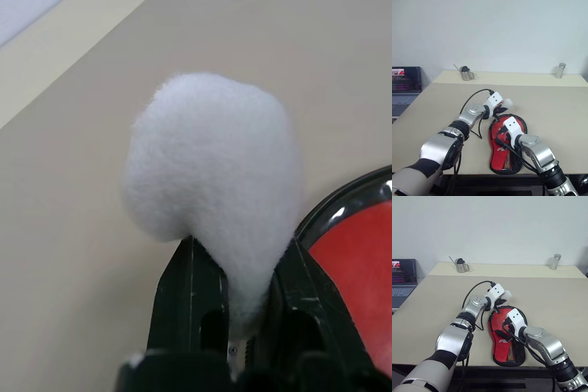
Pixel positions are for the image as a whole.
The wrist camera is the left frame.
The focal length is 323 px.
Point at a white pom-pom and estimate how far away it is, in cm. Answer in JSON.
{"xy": [215, 171], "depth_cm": 6.6}
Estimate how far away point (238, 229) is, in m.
0.065
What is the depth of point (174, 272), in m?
0.066
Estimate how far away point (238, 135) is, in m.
0.066
